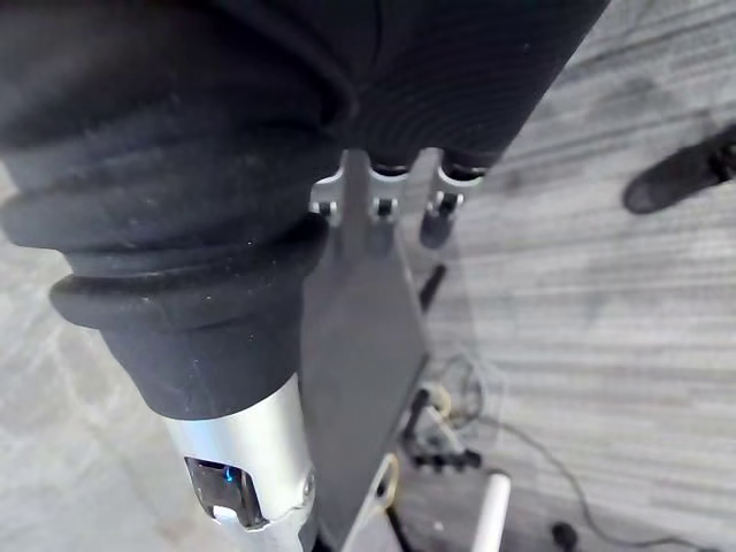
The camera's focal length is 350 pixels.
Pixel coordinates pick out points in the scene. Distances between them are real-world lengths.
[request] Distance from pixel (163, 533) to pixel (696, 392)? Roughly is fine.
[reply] 84 centimetres.
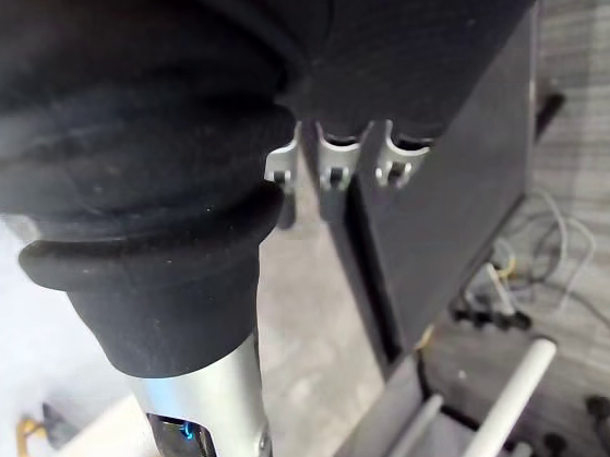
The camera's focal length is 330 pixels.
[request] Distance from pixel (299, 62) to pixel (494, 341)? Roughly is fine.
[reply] 124 centimetres.
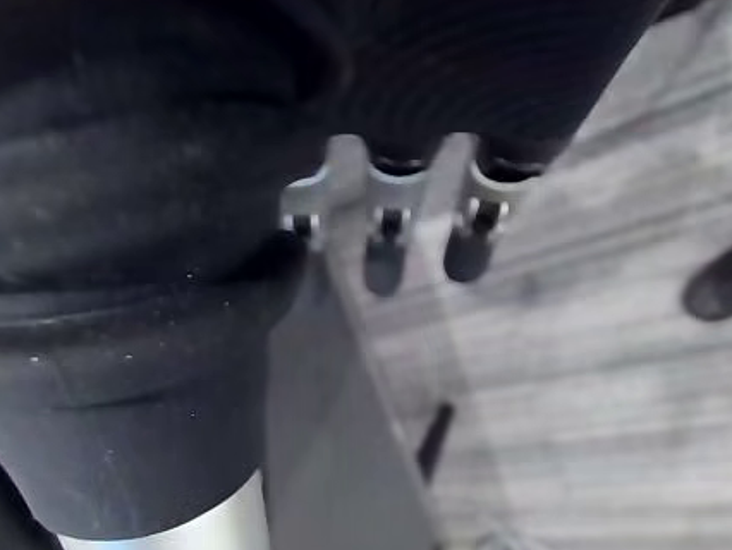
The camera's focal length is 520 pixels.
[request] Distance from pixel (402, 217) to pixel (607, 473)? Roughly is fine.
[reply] 68 centimetres.
